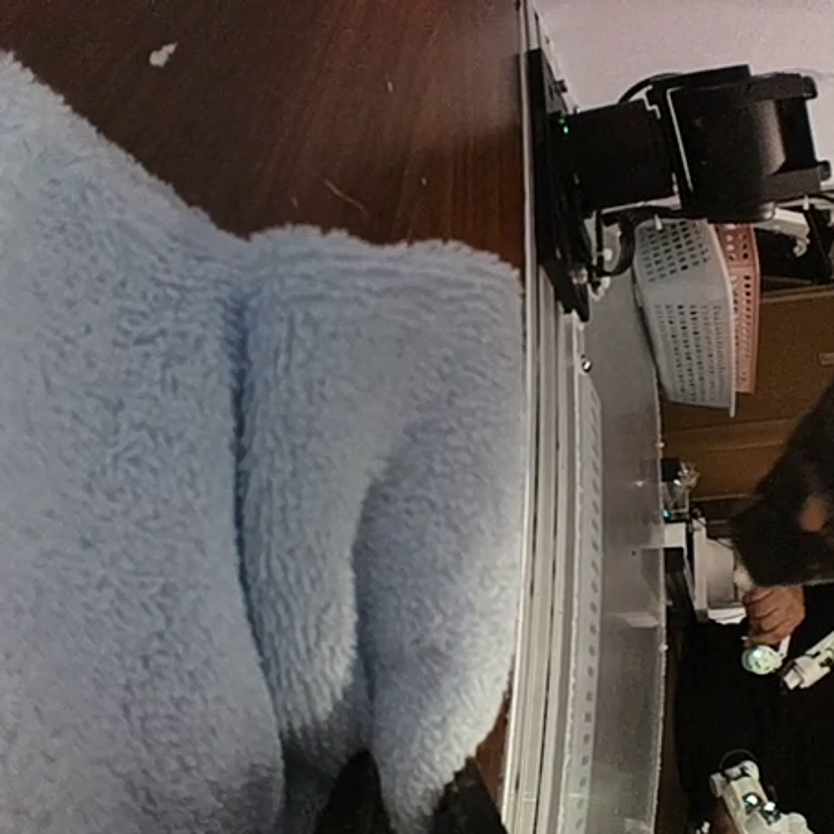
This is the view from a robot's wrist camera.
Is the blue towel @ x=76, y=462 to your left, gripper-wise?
Yep.
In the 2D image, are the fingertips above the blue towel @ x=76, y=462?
Nope.
